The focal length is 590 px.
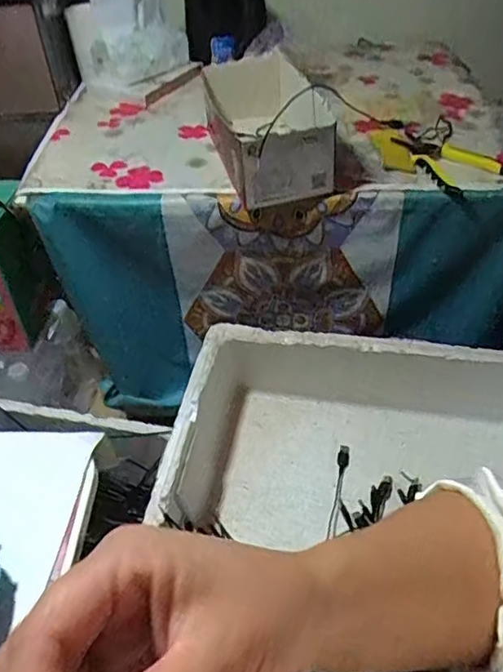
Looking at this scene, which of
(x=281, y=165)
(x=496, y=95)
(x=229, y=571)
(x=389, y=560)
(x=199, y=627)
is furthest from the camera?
(x=496, y=95)

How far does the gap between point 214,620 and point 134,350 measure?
76.5cm

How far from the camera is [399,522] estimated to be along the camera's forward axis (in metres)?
0.33

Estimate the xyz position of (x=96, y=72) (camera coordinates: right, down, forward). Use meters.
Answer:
(-0.261, -0.444, 0.993)

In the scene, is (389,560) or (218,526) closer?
(389,560)

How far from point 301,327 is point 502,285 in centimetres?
31.7

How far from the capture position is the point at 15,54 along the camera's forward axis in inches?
37.20

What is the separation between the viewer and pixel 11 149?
37.47 inches

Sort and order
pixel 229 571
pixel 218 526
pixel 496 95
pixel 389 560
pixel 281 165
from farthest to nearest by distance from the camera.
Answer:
pixel 496 95 > pixel 218 526 > pixel 281 165 > pixel 389 560 > pixel 229 571

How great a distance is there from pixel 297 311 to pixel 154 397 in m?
0.28

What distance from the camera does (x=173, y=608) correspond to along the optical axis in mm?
201

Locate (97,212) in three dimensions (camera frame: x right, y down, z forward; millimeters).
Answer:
(-202, -162, 773)

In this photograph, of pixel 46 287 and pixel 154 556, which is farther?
pixel 46 287

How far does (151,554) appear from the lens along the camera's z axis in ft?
0.67

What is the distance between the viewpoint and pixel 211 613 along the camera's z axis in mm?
197

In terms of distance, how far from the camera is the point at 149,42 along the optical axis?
98.0 centimetres

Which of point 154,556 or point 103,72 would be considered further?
point 103,72

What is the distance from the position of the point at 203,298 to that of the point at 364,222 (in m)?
0.27

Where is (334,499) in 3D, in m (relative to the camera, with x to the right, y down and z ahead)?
(0.119, 0.233, 0.837)

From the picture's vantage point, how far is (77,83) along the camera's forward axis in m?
1.00

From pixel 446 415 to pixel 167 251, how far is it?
1.572ft

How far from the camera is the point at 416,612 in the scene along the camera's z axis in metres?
0.28

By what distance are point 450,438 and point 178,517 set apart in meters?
0.43
